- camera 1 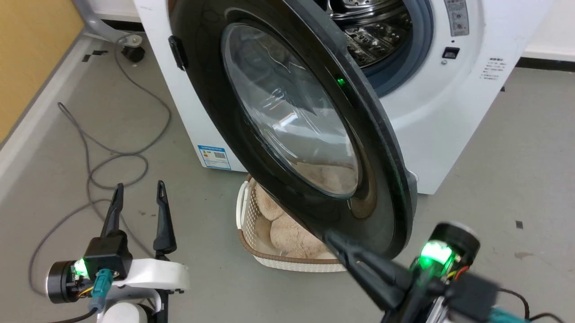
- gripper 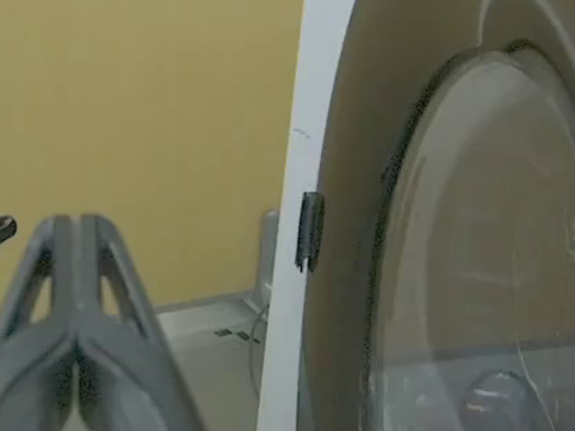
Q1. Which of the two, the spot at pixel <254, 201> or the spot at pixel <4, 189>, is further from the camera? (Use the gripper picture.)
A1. the spot at pixel <254, 201>

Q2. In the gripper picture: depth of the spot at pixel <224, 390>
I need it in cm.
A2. 113.5 cm

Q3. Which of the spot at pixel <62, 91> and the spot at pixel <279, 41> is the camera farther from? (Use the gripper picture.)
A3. the spot at pixel <279, 41>

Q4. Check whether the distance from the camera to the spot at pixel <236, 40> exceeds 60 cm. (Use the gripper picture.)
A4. yep

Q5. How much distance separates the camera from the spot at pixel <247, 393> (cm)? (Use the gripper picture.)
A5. 113.8 cm

